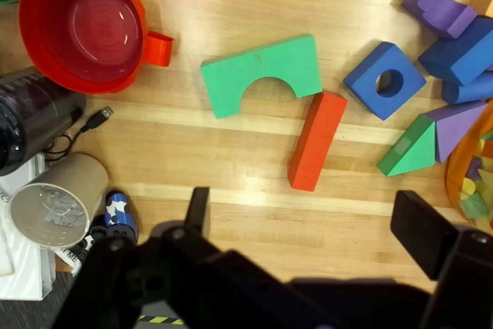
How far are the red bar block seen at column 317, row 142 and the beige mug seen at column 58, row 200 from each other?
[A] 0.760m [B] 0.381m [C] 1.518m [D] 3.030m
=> B
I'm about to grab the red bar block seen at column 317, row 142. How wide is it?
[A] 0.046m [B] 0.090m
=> A
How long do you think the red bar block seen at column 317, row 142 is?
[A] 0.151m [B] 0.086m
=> A
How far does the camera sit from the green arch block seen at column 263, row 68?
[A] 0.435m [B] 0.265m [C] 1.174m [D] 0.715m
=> A
